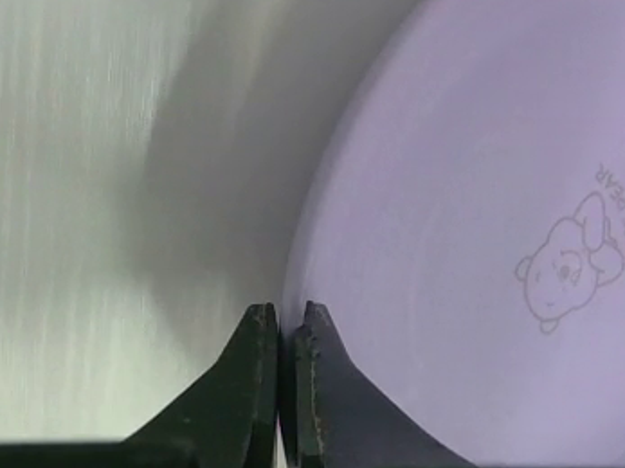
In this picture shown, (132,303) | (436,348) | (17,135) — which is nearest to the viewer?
(17,135)

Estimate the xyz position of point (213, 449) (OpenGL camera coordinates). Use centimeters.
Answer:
(-1.1, -2.3, -7.5)

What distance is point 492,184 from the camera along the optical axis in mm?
169

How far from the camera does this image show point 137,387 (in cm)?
15.6

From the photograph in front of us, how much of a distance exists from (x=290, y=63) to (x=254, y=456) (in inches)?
3.53

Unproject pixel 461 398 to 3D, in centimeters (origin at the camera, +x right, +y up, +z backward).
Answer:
(4.0, -4.4, -18.8)

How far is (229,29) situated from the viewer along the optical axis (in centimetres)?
13.4

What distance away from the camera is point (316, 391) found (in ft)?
0.313

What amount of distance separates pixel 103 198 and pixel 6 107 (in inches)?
0.99

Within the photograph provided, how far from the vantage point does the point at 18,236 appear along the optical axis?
13.1 centimetres

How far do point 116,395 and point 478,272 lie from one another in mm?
91

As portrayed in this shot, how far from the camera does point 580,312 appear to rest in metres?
0.198

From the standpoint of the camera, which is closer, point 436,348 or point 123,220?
point 123,220

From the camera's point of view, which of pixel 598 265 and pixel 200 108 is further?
pixel 598 265

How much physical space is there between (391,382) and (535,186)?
0.196 ft

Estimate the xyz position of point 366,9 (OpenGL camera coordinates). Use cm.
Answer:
(1.1, 4.6, -14.6)

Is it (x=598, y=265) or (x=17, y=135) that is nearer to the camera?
(x=17, y=135)

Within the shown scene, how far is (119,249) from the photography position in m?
0.141

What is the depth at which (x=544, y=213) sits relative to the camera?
180 millimetres

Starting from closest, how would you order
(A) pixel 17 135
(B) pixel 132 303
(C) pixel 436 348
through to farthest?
(A) pixel 17 135 < (B) pixel 132 303 < (C) pixel 436 348

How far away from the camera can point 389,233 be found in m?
0.161

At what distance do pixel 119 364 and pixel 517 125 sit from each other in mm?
106

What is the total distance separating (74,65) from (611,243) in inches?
5.75
